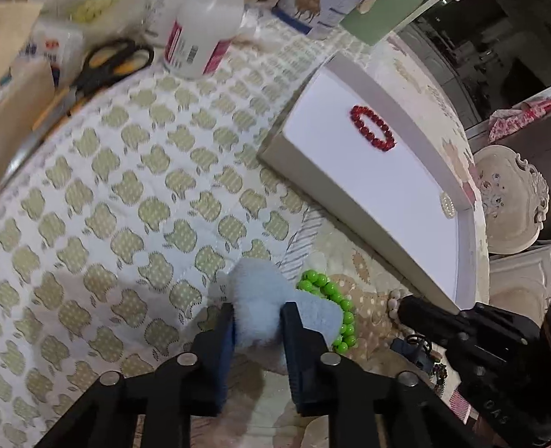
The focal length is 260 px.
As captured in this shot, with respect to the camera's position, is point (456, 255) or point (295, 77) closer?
point (295, 77)

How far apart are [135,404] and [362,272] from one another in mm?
194

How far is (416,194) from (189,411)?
0.33 meters

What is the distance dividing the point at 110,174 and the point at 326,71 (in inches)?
11.03

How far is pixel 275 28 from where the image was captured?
0.898 ft

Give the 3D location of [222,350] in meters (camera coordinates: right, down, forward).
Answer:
(-0.018, 0.044, 0.081)

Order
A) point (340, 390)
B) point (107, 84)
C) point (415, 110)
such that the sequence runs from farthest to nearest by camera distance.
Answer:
point (415, 110)
point (107, 84)
point (340, 390)

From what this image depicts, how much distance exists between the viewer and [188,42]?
0.15 meters

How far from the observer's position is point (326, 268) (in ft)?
0.63

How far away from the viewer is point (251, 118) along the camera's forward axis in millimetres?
198

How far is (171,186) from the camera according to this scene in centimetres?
14.9

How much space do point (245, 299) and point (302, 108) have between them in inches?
7.63

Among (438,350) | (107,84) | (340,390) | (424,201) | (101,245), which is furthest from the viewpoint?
(424,201)

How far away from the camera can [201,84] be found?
0.18 m

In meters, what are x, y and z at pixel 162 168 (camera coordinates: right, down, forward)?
(-0.070, -0.036, 0.149)

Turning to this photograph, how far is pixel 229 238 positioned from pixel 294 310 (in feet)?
0.22

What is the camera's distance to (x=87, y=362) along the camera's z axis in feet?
0.31

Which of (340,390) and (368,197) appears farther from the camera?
(368,197)

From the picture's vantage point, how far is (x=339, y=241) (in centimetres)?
20.5

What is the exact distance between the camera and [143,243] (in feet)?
0.43

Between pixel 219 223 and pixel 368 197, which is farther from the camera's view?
pixel 368 197

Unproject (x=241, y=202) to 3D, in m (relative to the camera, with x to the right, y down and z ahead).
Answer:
(-0.023, -0.015, 0.171)

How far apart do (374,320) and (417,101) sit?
1.590 feet
